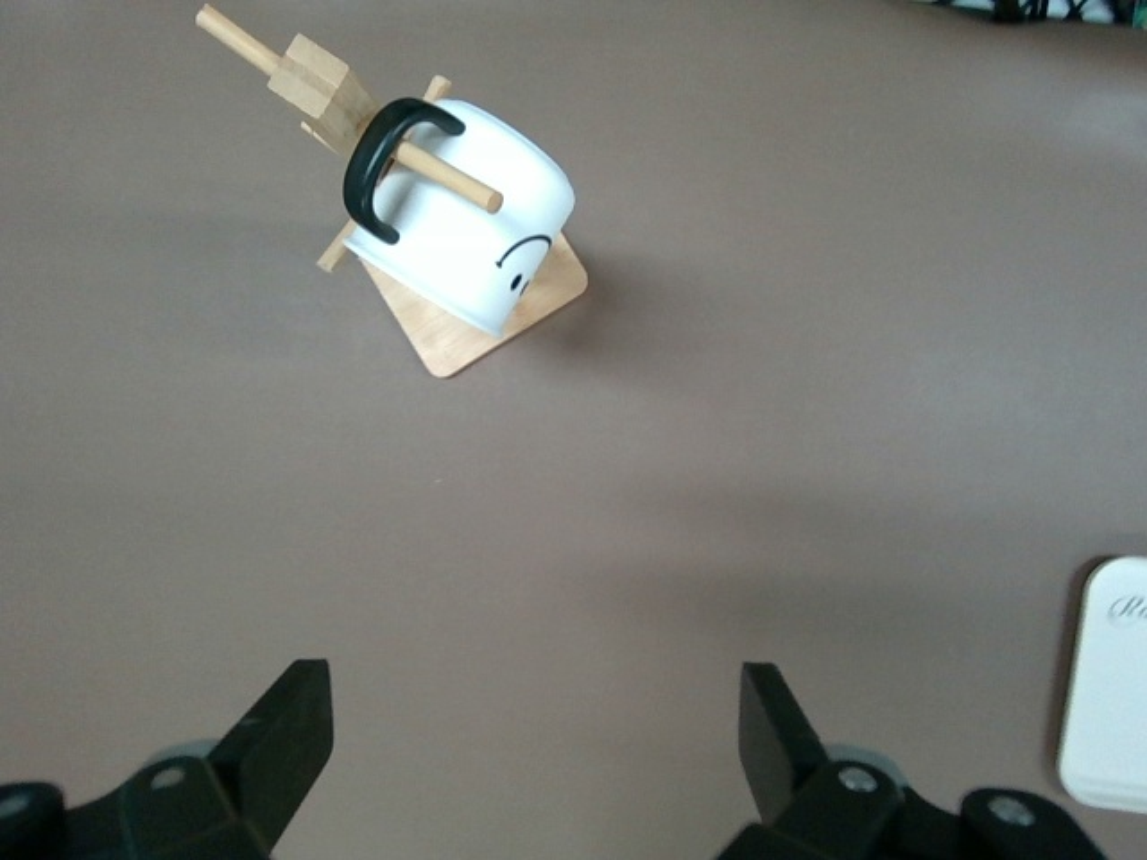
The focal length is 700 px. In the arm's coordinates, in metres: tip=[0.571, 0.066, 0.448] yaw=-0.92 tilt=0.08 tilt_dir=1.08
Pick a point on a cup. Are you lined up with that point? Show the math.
Cup: at (472, 237)
Spot straight below the gripper: (587, 501)
Offset right in the picture ≈ -0.042 m
Offset up in the picture ≈ 0.154 m
Picture right, in the arm's axes = (cos(yaw), sin(yaw)) = (cos(-0.92), sin(-0.92)) = (0.606, -0.796)
Picture up, in the arm's axes = (-sin(yaw), cos(yaw)) = (0.796, 0.606)
Move = offset right × picture right + offset up × picture up = -0.042 × (0.606, -0.796) + 0.154 × (0.796, 0.606) = (0.097, 0.127) m
Goal = tip + move = (0.571, 0.066) + (0.097, 0.127) = (0.668, 0.193) m
Length of the move = √(0.097² + 0.127²) = 0.160 m
Lined up (within 0.02 m)? 0.160 ≥ 0.02, so no
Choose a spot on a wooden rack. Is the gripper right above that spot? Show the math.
Wooden rack: at (310, 86)
Spot straight below the gripper: (587, 501)
Offset right in the picture ≈ -0.094 m
Offset up in the picture ≈ 0.200 m
Picture right, in the arm's axes = (cos(yaw), sin(yaw)) = (cos(-0.92), sin(-0.92)) = (0.606, -0.796)
Picture up, in the arm's axes = (-sin(yaw), cos(yaw)) = (0.796, 0.606)
Move = offset right × picture right + offset up × picture up = -0.094 × (0.606, -0.796) + 0.200 × (0.796, 0.606) = (0.102, 0.196) m
Goal = tip + move = (0.571, 0.066) + (0.102, 0.196) = (0.673, 0.262) m
Length of the move = √(0.102² + 0.196²) = 0.221 m
Lined up (within 0.02 m)? 0.221 ≥ 0.02, so no
